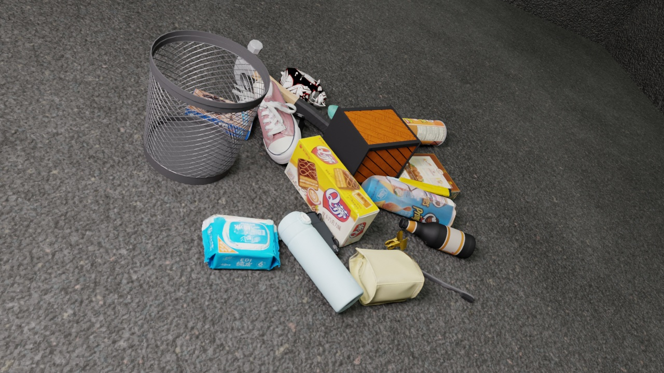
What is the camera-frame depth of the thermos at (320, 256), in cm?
91.0
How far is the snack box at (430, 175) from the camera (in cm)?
126.4
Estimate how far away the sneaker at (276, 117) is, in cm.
111.0
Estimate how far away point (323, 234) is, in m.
0.965
